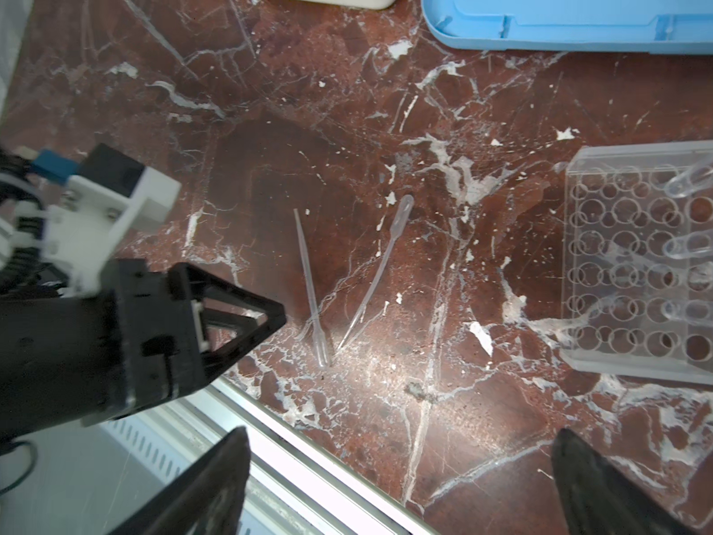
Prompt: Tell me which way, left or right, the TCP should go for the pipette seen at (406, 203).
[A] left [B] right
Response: [B]

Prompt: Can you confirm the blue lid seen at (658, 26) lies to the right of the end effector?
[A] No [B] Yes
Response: [B]

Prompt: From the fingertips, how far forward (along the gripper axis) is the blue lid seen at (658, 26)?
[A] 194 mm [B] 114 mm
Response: [A]

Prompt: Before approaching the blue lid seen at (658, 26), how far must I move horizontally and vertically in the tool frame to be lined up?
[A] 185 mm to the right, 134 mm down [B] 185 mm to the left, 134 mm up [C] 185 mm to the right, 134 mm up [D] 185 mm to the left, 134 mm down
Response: [C]

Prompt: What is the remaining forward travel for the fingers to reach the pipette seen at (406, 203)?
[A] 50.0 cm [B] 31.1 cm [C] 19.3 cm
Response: [C]

